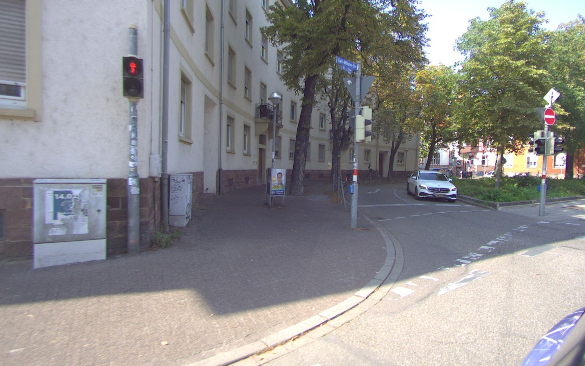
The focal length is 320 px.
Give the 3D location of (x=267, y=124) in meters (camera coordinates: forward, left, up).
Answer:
(21.65, 1.67, 3.75)

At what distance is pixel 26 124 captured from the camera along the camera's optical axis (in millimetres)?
4330

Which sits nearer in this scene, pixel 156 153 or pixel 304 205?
pixel 156 153

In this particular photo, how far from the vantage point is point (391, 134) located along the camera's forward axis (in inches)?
1338

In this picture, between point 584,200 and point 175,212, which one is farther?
point 584,200

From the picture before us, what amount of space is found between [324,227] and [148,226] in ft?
13.6

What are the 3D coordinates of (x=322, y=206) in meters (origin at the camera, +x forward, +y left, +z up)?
(11.52, -1.06, -0.80)

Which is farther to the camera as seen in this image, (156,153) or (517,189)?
(517,189)

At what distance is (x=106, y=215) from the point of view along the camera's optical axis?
15.6 ft

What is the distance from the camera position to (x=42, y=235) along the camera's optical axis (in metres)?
4.17

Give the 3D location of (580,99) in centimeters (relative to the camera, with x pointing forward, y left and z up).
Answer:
(2058, -1854, 518)

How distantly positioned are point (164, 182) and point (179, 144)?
206 cm

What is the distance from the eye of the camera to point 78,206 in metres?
4.35

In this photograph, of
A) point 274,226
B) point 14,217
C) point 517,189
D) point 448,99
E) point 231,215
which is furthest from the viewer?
point 448,99

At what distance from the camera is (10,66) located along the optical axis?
4.32 meters

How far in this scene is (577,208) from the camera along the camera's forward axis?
1346cm

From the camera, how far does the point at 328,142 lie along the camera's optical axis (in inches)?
1304

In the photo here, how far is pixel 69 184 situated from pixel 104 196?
428 millimetres

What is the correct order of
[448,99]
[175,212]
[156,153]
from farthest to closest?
[448,99]
[175,212]
[156,153]

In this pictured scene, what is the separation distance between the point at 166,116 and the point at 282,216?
155 inches

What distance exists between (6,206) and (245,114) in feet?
45.8

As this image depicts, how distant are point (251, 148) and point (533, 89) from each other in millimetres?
15414

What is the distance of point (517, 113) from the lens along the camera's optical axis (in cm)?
1730
